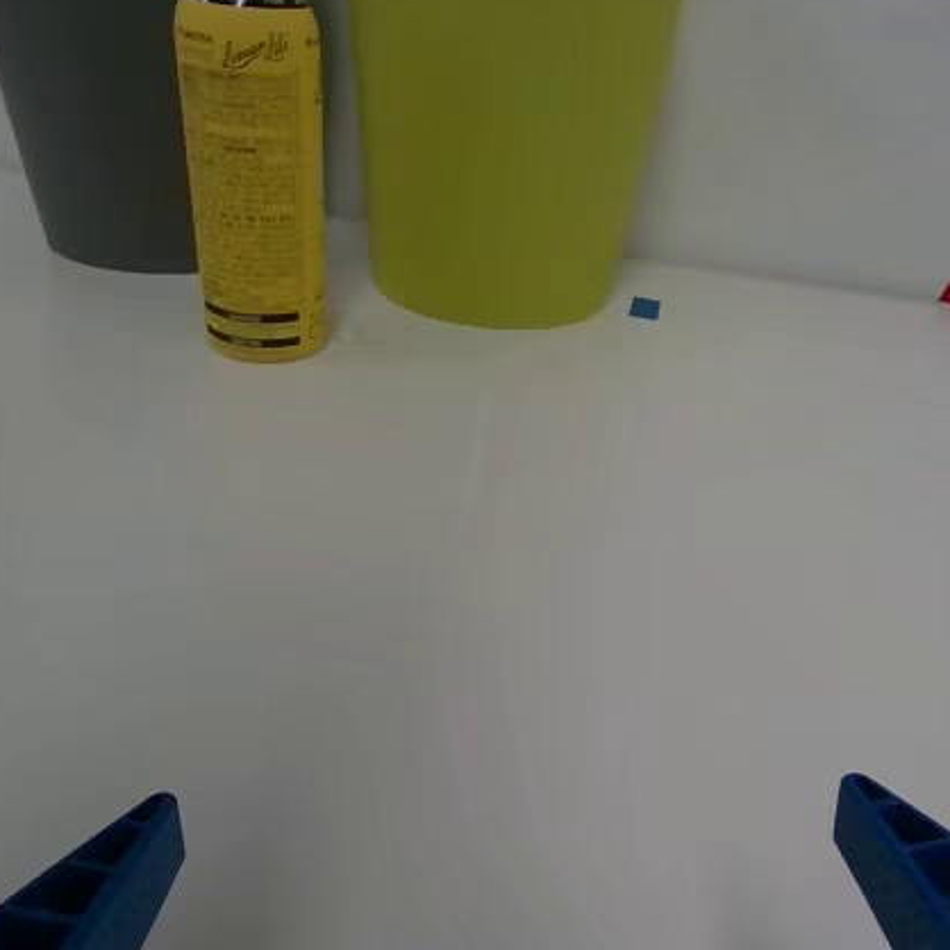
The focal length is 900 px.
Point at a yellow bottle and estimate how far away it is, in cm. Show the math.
Location: (251, 139)
Edge pixels: (181, 125), (322, 112)
Size in pixels = √((322 - 181)² + (125 - 112)²) = 142 px
Physical size ≈ 6.5 cm
Distance from the camera = focal length · physical size / size in pixels = 900 · 6.5 / 142 = 41.2 cm
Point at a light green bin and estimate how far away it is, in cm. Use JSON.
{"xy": [514, 73], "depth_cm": 44.4}
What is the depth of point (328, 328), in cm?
51.6
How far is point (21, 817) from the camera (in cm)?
23.2
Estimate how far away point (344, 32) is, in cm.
61.7
